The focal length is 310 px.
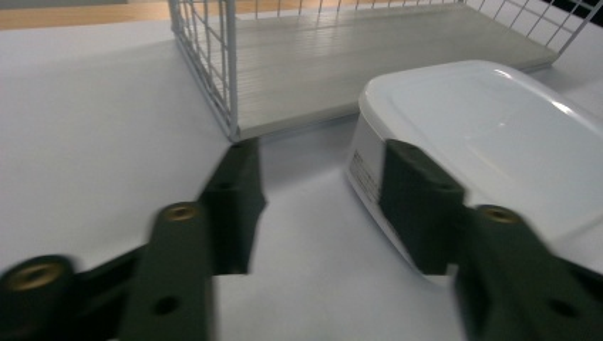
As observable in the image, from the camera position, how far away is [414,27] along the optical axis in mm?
349

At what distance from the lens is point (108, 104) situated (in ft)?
0.709

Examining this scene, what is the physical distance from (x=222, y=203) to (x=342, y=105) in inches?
6.72

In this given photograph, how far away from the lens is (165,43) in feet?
0.936

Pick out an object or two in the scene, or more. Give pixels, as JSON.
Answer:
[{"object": "dish", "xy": [491, 142]}]

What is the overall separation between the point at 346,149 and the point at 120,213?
0.477 feet

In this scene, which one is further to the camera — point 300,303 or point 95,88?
point 95,88

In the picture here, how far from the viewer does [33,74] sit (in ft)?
0.743

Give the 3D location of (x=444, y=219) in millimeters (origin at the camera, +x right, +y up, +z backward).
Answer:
(37, -13, -78)

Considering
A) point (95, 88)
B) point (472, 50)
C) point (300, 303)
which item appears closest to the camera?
point (300, 303)

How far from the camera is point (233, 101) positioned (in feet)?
0.610

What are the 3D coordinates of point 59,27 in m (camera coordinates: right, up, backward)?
(-0.218, 0.129, -0.276)

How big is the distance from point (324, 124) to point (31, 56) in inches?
9.34

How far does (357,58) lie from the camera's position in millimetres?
283

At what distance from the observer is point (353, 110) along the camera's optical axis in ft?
0.790

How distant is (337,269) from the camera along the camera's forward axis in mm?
157

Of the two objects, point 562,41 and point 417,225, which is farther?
point 562,41
